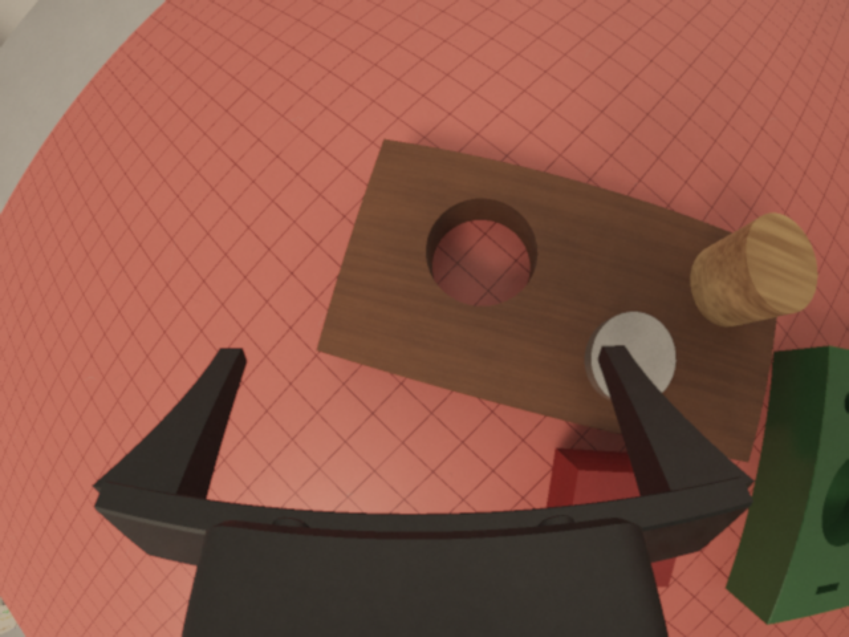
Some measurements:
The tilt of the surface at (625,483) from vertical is 90°.
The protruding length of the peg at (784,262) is 4.3 centimetres.
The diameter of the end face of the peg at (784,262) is 3.6 centimetres.
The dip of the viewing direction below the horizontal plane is 80°.
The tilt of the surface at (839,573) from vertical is 90°.
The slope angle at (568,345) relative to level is 0°.
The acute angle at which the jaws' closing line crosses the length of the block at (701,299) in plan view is 16°.
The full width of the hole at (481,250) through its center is 4.5 centimetres.
